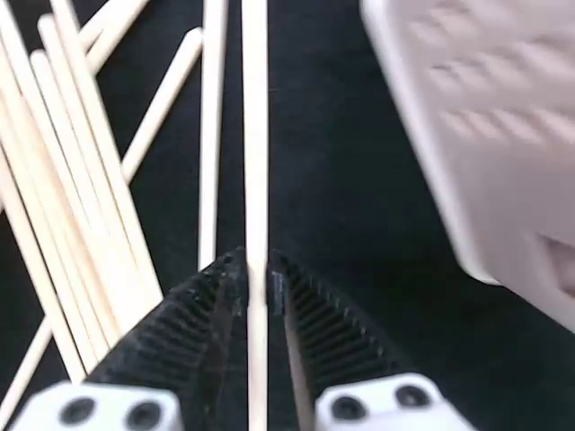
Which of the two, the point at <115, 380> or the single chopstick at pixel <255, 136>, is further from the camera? single chopstick at pixel <255, 136>
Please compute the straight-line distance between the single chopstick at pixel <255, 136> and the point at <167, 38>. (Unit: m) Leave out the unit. 0.047
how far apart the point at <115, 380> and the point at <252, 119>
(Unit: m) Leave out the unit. 0.103
